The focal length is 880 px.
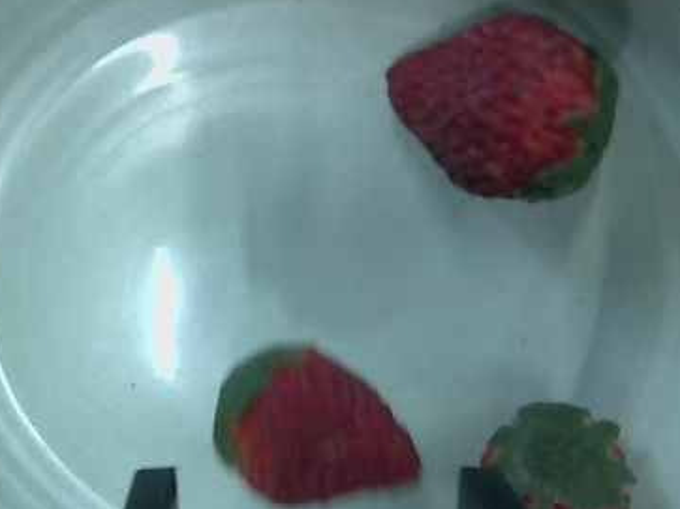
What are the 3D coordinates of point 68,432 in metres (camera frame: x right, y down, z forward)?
(-0.063, 0.042, 0.199)

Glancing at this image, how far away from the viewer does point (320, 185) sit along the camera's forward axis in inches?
6.93

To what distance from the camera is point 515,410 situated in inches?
7.70

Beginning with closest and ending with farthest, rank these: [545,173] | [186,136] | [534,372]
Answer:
1. [545,173]
2. [186,136]
3. [534,372]

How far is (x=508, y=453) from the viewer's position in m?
0.184

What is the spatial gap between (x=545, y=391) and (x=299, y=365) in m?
0.054

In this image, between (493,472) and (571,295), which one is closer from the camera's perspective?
(493,472)

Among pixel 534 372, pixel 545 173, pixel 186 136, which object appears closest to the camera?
pixel 545 173

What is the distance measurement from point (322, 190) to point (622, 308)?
6.5 centimetres

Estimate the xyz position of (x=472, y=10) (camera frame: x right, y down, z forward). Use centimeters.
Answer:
(2.3, -4.2, 15.8)

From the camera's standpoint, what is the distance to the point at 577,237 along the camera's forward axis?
0.584 feet

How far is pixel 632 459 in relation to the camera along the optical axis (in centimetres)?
19.5

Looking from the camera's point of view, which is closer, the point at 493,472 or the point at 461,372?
the point at 493,472

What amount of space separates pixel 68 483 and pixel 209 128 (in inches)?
3.71

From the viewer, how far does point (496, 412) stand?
0.196m

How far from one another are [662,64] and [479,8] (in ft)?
0.104

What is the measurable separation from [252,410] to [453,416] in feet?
0.149

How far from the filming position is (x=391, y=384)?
195mm

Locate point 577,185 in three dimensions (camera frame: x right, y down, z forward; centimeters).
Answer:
(4.0, -1.2, 15.5)

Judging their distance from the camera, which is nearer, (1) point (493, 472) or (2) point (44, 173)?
(1) point (493, 472)

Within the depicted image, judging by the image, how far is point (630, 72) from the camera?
15.8 centimetres

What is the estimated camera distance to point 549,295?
185 millimetres

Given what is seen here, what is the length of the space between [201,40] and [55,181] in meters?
0.042
